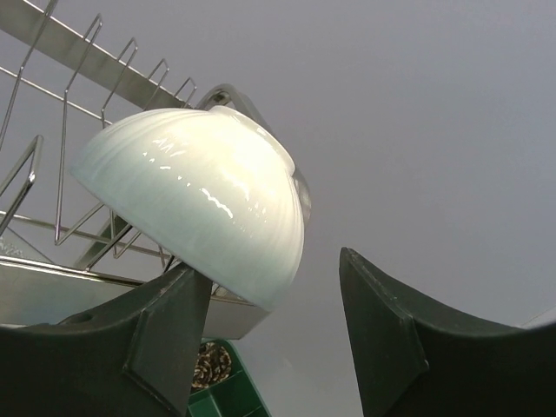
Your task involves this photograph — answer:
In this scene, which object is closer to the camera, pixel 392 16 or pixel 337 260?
pixel 392 16

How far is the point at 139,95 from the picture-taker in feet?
1.052

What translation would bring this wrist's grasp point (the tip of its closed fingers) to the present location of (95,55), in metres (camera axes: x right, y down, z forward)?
(-0.153, -0.152, 0.136)

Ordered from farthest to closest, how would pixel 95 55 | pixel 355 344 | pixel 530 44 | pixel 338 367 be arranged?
1. pixel 338 367
2. pixel 530 44
3. pixel 95 55
4. pixel 355 344

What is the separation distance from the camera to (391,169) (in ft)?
1.492

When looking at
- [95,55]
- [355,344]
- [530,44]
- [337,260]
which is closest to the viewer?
[355,344]

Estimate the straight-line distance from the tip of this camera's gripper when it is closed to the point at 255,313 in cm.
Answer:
4.9

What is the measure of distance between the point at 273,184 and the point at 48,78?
47.6 cm

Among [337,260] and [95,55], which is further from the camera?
[337,260]

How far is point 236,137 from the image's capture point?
146 mm

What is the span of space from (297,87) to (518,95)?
261mm

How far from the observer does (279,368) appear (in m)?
0.593

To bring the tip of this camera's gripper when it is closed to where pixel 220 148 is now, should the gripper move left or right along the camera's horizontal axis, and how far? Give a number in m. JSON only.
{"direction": "left", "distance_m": 0.022}

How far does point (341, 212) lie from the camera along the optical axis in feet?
1.585

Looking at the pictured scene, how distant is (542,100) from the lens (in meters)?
0.392

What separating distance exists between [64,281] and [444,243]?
47.1 cm

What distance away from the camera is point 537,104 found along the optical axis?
15.52 inches

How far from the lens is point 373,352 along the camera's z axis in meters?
0.095

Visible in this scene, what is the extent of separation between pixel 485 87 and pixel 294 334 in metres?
0.446

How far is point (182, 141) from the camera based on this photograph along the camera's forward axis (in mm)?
127

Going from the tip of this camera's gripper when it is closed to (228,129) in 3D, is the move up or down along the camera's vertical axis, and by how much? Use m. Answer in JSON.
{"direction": "up", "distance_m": 0.055}

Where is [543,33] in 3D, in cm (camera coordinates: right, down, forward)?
(29.2, -19.7, 37.2)

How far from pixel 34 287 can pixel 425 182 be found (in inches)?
17.49

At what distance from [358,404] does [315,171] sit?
1.356 ft

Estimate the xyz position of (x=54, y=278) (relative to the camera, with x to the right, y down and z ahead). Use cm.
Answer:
(-7.4, 2.2, 11.1)

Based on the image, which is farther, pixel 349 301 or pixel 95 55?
pixel 95 55

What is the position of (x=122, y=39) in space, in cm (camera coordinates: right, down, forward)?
(-20.2, -22.3, 43.6)
